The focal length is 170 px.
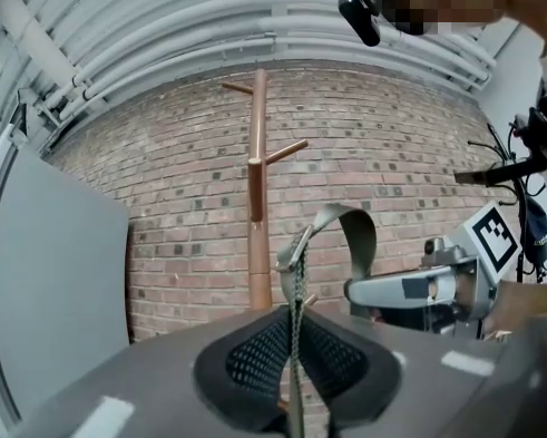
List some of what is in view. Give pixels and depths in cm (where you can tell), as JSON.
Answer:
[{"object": "coat rack", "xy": [259, 187], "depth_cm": 21.0}, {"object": "strap", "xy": [357, 233]}]

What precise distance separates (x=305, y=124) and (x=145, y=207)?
824 mm

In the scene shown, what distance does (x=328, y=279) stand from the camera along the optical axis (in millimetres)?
524

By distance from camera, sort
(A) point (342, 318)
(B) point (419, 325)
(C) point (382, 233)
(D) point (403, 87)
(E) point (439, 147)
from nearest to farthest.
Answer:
1. (A) point (342, 318)
2. (B) point (419, 325)
3. (C) point (382, 233)
4. (E) point (439, 147)
5. (D) point (403, 87)

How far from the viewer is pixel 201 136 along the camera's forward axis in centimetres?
75.6

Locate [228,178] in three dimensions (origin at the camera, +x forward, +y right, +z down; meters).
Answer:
(0.670, -0.181, -0.162)

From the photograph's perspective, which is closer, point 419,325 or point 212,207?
point 419,325

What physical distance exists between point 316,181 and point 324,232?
0.203 m

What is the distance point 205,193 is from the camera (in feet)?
2.181

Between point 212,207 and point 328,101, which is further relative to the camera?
point 328,101

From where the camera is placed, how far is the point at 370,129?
2.218 ft

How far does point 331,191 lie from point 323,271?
0.300 m

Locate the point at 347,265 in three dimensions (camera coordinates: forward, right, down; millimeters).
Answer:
(527, 251, 162)

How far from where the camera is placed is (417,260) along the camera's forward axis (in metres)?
0.496

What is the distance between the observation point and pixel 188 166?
0.714 meters

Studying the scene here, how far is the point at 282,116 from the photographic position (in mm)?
736

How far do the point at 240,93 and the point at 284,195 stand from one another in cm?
69.4

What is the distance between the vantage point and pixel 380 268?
20.05 inches
